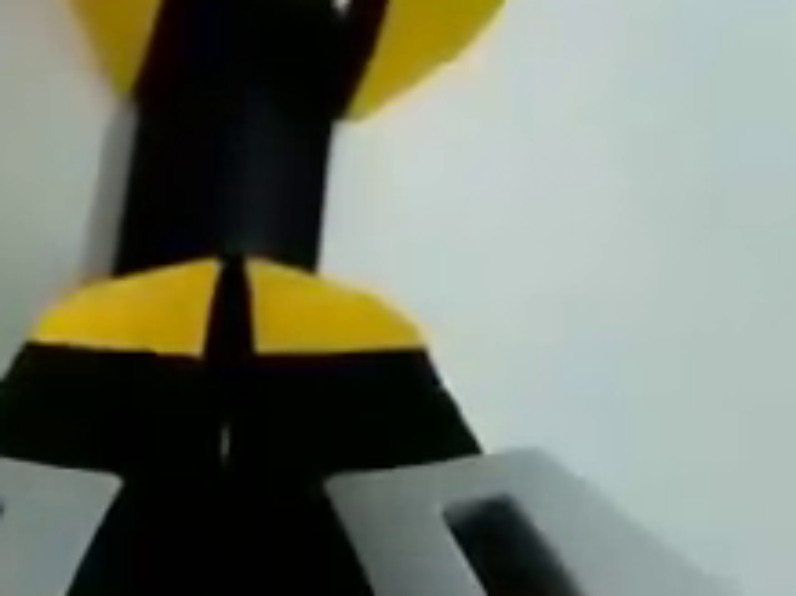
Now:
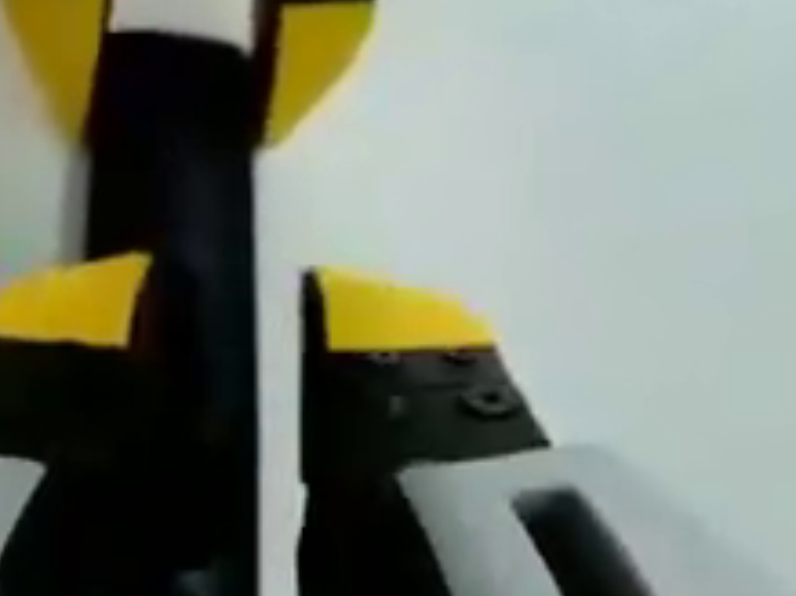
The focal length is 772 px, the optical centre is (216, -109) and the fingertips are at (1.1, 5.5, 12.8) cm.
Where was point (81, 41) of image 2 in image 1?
out of view
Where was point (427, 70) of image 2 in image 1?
[530, 68]
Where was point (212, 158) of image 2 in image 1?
[286, 120]
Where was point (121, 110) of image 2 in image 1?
[183, 58]
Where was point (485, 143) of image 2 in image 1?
[584, 149]
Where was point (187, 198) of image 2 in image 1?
[251, 161]
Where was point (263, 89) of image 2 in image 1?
[357, 57]
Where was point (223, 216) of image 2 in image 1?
[289, 188]
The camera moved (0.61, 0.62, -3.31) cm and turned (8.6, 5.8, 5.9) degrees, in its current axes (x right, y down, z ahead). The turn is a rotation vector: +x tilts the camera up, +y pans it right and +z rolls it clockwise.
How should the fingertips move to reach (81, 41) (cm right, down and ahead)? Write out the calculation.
Match in image 1: out of view, so can't triangulate
Depth ≈ 15.2 cm
Right of the camera = (x − centre x) × depth / focal length = (81 − 216) × 15.2 / 772 = -2.7 cm
Down from the camera = (y − centre y) × depth / focal length = (41 − (-109)) × 15.2 / 772 = 3.0 cm
Offset = (right, down, depth) − fingertips = (-2.7, 3.0, 15.2) − (1.1, 5.5, 12.8) = (-3.8, -2.5, 2.4) cm
Between the fingers? no
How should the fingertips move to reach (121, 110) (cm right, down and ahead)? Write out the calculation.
Match in image 1: (183, 58)
Lens distortion: small
Corrected for the turn = (183, 58) rotated by (-8.6, -5.8, -5.9) degrees = (125, 193)
Shift in y = 193 − 110 = 83 px
Pixels from centre = 193 − (-109) = 302 px
Depth = (focal length × move down − pixels from centre × move ahead) / shift = (772 × 0.62 − 302 × (-3.31)) / 83 = (478.64 − (-999.62)) / 83 = 1478.26 / 83 = 17.8 cm
Right of the camera ≈ -2.3 cm
Down from the camera ≈ 5.2 cm
Offset = (right, down, depth) − fingertips = (-2.3, 5.2, 17.8) − (1.1, 5.5, 12.8) = (-3.4, -0.3, 5.0) cm
Between the fingers? no
